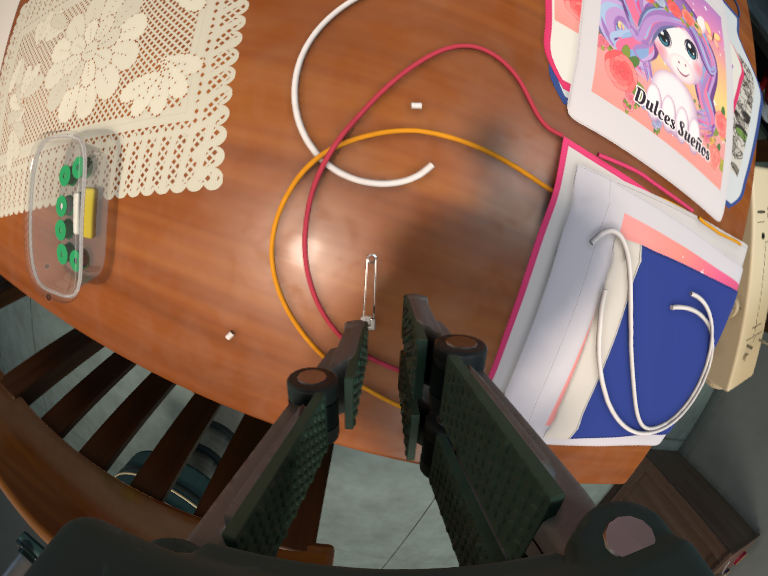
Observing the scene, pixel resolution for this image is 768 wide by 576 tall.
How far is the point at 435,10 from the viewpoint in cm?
18.9

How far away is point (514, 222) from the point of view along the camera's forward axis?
229 millimetres

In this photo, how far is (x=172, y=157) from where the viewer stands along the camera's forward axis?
21.2 centimetres

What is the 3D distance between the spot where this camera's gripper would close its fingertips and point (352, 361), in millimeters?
36

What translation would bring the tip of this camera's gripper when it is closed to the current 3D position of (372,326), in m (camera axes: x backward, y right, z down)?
(-0.072, -0.008, -0.009)

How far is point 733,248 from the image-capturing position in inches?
9.07

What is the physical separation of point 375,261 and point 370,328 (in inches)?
1.96

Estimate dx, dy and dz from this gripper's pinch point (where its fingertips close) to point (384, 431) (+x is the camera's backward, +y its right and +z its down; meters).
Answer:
(-0.098, 0.000, 0.087)

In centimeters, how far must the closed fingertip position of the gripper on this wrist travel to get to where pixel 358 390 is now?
2.7

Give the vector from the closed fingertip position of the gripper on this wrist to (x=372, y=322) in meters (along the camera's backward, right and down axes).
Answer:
(-0.071, -0.008, -0.012)

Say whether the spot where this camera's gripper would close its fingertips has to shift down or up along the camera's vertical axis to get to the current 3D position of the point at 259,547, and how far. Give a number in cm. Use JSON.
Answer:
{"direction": "down", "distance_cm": 2.5}

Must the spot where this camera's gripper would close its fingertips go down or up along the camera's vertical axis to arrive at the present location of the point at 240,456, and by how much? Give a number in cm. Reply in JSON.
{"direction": "down", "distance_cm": 14.2}

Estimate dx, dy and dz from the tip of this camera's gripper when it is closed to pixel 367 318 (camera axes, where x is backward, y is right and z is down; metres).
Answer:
(-0.073, -0.012, -0.015)

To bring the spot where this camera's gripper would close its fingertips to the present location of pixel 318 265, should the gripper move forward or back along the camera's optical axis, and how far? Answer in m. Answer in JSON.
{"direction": "forward", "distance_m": 0.064}

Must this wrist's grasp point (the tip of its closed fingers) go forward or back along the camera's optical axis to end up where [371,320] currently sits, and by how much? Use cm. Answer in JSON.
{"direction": "forward", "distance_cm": 7.1}

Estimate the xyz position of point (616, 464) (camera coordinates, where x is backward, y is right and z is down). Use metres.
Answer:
(-0.296, 0.284, 0.215)

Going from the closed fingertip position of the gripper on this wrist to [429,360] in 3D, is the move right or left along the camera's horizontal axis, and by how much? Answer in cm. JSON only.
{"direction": "right", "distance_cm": 1.9}

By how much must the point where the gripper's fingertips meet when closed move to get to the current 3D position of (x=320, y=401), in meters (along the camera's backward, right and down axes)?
(0.064, -0.022, 0.001)
